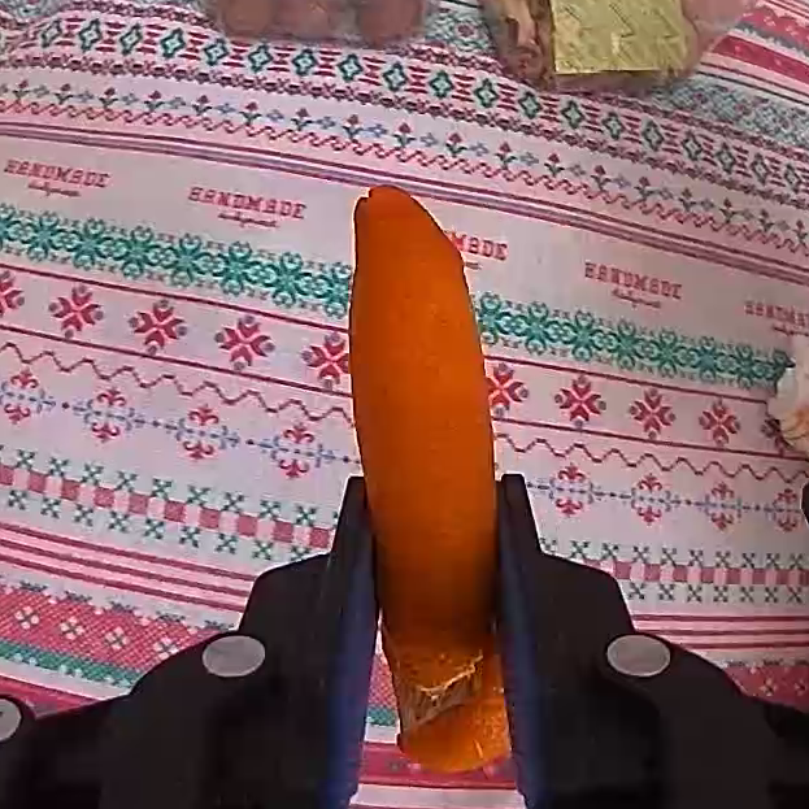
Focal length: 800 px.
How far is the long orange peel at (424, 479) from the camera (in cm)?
11.2
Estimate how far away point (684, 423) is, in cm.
27.8
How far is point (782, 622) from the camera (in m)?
0.257
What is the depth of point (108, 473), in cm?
22.5
